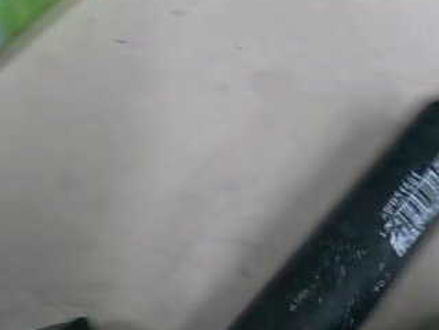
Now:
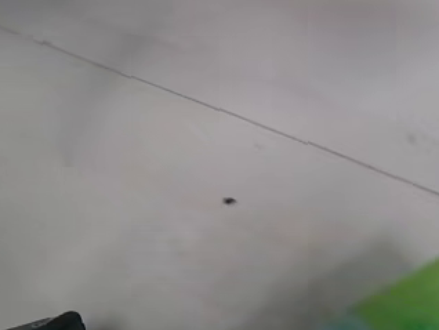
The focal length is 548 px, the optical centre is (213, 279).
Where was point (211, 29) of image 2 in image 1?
out of view
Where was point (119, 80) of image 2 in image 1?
out of view
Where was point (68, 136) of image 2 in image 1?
out of view
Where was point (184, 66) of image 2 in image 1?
out of view
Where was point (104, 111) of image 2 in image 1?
out of view
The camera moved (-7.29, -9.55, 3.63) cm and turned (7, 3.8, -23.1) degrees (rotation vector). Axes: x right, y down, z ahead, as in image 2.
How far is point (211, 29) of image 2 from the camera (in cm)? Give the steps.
Same point in image 1: out of view, so can't triangulate
Estimated depth ≈ 17.4 cm
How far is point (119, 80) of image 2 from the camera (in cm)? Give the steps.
Same point in image 1: out of view, so can't triangulate
Estimated depth ≈ 15.5 cm
